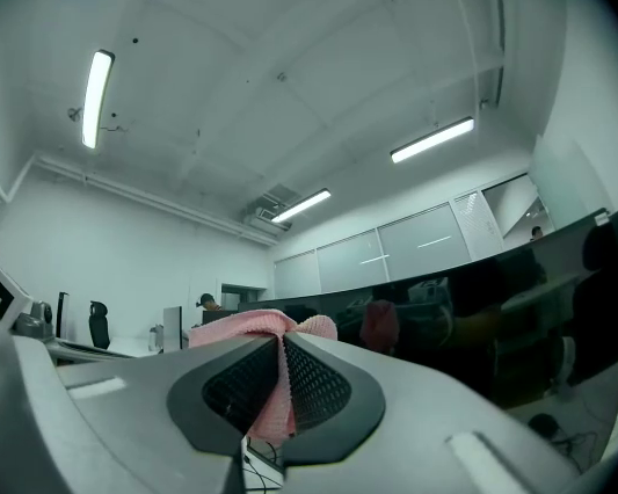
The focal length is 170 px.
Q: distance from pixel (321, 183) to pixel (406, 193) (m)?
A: 1.64m.
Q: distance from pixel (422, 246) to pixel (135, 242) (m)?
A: 4.26m.
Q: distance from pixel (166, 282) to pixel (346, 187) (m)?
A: 3.55m.
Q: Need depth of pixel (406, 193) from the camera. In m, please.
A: 2.56m.
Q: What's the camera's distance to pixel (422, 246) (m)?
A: 2.28m.
